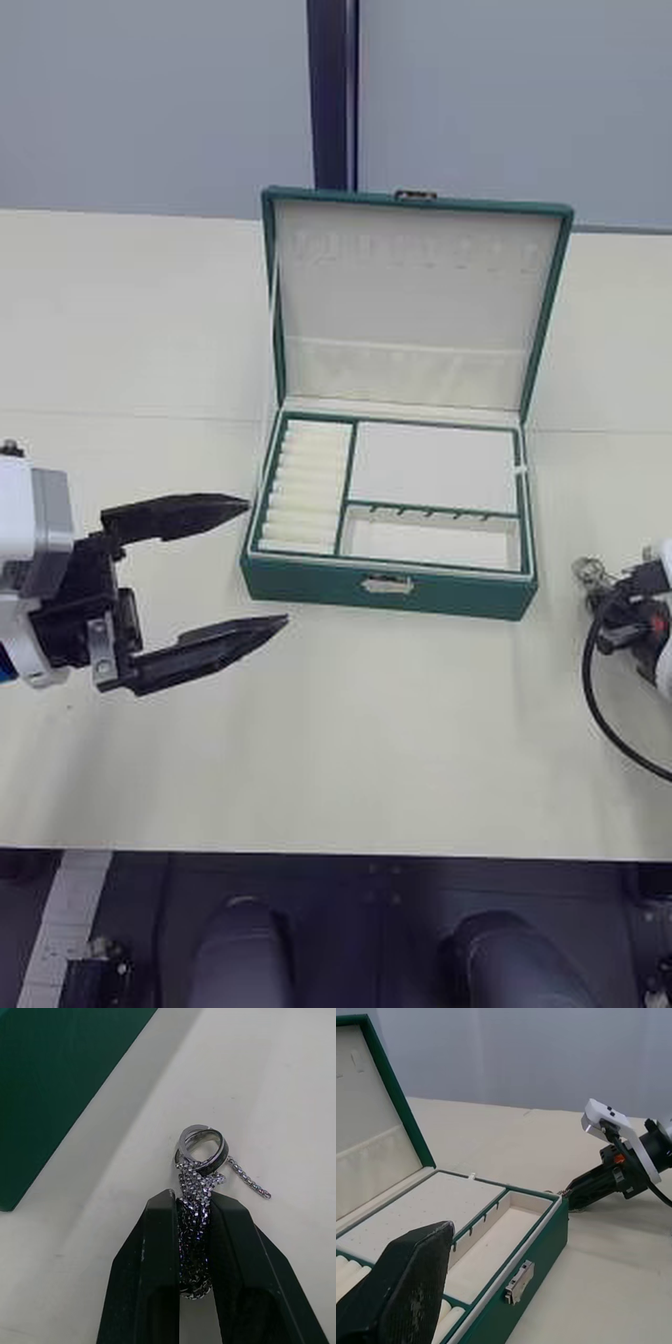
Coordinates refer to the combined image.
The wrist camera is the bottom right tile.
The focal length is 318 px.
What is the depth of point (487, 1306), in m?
0.20
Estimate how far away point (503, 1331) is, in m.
0.23
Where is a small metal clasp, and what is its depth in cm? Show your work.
Pixel: (519, 1281)
Edge pixels: (508, 1302), (530, 1261)
Span in the image = √((530 − 508)² + (1302 − 1261)²) = 47 px
Actual span ≈ 3.3 cm
Depth = focal length × actual span / span in the image = 318 × 3.3 / 47 = 22.3 cm
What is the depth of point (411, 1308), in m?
0.07
